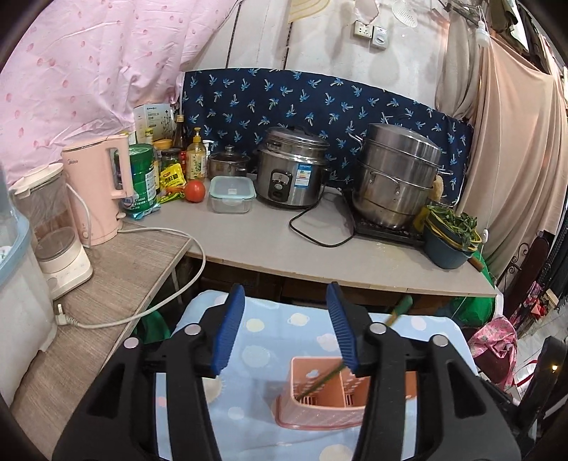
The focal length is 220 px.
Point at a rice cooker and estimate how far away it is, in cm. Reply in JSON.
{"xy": [293, 175], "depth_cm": 68.5}
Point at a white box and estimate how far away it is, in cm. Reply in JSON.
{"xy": [156, 117], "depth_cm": 72.1}
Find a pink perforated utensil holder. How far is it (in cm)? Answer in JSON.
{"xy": [318, 410], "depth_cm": 15.8}
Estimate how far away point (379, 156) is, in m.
0.59
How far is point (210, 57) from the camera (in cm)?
79.4
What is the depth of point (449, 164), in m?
0.78
